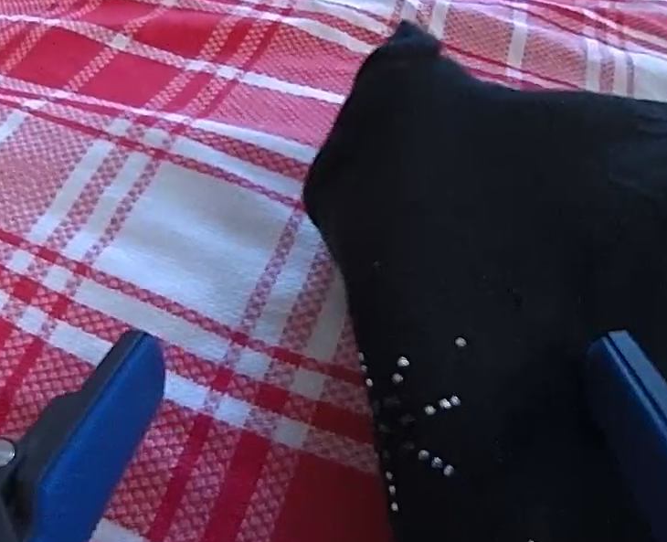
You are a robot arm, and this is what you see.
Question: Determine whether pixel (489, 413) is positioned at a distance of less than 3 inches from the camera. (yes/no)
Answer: no

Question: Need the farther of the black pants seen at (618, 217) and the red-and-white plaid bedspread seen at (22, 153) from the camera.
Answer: the red-and-white plaid bedspread

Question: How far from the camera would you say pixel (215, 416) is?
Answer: 4.9 inches

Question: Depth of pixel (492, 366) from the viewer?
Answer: 4.2 inches

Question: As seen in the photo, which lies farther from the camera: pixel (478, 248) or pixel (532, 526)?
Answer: pixel (478, 248)

